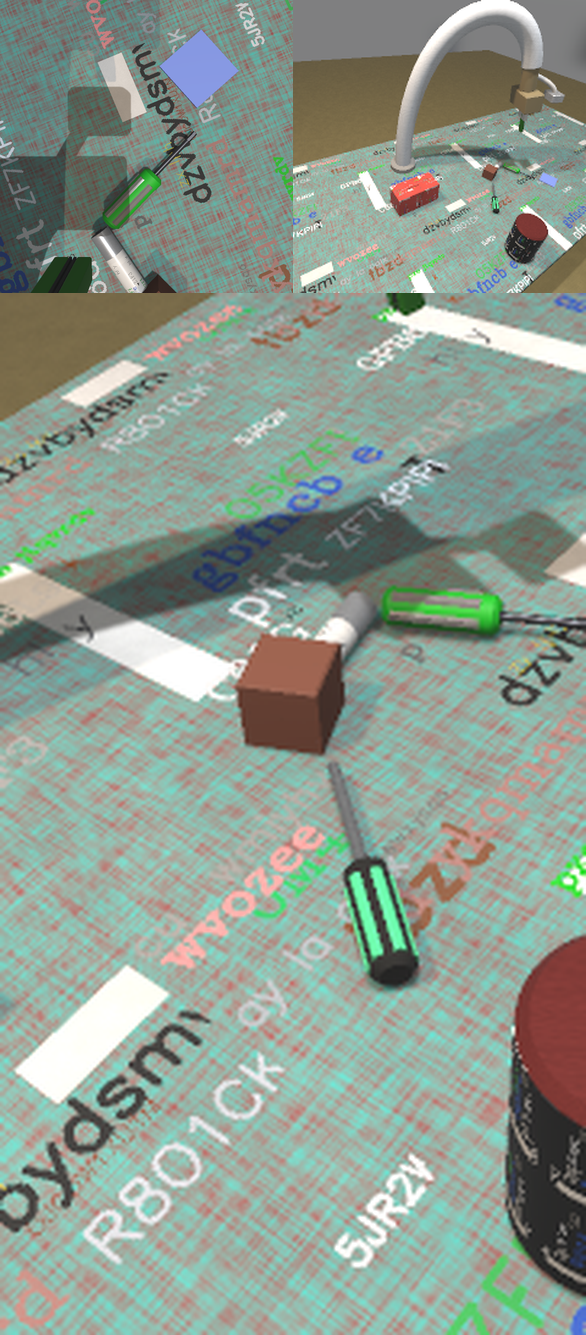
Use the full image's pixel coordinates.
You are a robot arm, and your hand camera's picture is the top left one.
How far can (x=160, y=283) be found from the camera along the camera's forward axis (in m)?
0.273

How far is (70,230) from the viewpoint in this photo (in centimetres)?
29.6

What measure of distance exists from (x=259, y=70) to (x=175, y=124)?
0.318 feet

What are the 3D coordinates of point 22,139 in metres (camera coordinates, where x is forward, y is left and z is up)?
(0.300, 0.118, 0.007)

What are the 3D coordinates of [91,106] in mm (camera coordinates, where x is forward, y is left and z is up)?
(300, 53, 38)

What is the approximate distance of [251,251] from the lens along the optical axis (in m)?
0.291

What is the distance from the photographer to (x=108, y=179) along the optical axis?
297 mm

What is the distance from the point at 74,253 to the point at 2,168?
106 mm

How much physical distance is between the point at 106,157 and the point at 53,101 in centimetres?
7.4

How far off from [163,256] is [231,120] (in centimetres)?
14.4

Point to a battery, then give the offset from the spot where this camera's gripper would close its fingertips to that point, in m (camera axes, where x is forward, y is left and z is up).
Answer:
(119, 261), offset (0.150, -0.005, -0.053)

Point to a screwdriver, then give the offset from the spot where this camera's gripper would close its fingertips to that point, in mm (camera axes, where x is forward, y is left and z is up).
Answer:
(138, 191), offset (148, -22, 9)

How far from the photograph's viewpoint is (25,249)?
11.65 inches

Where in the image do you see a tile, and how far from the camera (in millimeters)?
(198, 68), 296 millimeters

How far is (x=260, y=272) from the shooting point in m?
0.290

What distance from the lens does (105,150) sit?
0.298 metres

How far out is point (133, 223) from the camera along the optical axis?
294 millimetres
